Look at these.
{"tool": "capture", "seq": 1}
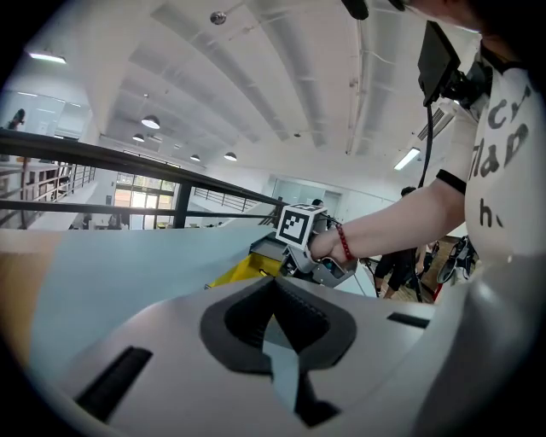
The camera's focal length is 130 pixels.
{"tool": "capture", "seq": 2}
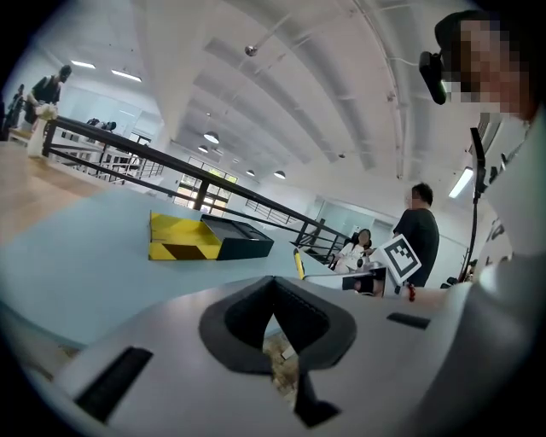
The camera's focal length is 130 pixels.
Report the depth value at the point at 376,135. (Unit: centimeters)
236 centimetres
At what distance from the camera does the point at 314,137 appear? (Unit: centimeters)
404 centimetres
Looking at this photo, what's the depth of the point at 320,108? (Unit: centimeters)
260 centimetres
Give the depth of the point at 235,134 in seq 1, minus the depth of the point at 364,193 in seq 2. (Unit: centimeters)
72 centimetres
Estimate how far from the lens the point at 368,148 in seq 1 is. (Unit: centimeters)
337 centimetres
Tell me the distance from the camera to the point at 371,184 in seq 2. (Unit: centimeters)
383 centimetres
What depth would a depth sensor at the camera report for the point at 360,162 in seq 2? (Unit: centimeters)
384 centimetres
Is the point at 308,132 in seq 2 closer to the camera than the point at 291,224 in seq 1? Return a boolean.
false
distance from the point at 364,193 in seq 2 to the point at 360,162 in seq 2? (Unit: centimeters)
110 centimetres
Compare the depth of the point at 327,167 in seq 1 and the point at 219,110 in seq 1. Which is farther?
the point at 327,167 in seq 1
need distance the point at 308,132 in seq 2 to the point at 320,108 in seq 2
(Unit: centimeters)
125 centimetres
